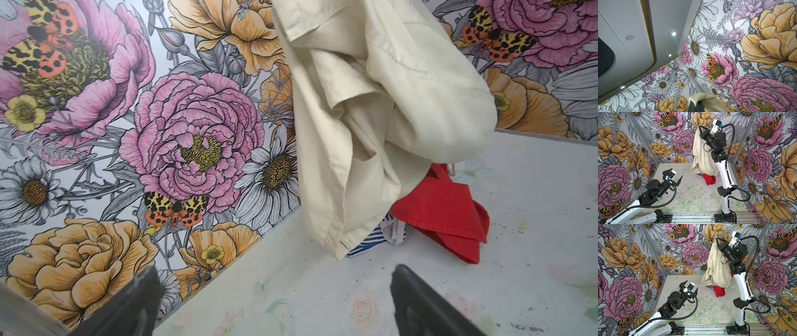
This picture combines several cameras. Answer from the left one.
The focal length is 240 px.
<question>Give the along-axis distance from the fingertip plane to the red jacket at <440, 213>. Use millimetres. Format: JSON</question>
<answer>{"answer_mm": 255}</answer>
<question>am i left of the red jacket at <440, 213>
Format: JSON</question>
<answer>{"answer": true}</answer>
